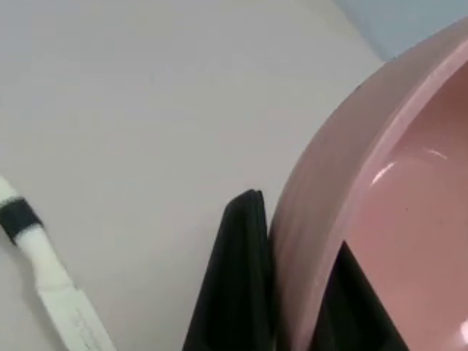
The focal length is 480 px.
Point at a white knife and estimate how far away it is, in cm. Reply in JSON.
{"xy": [72, 313], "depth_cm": 30.3}
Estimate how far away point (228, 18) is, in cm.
67.2
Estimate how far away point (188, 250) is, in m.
0.385
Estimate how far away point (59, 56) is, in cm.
46.2
